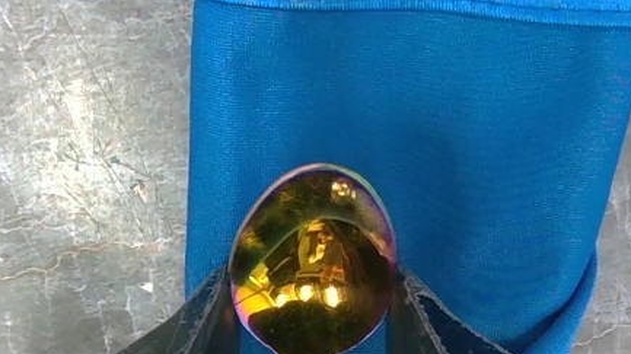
The napkin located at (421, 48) — left of the gripper or not? Yes or no?
=> No.
Are my fingertips within 3 cm of the spoon? Yes or no?
=> Yes.
How far is the napkin beyond where the jaws currently end, along the gripper axis? Answer in centimetres.
=> 3
